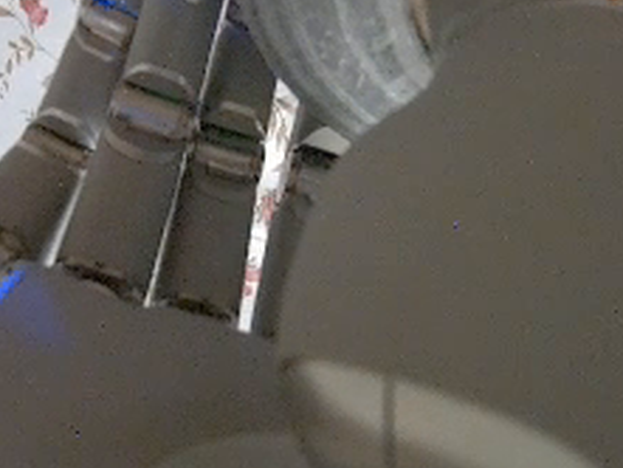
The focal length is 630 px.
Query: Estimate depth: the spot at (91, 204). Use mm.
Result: 106
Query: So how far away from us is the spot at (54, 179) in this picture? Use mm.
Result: 108
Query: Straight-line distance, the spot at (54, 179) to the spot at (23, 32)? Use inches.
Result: 18.3
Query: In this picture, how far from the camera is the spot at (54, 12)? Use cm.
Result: 49.0
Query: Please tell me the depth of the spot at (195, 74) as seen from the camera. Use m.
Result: 0.119
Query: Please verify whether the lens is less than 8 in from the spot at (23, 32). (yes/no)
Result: no
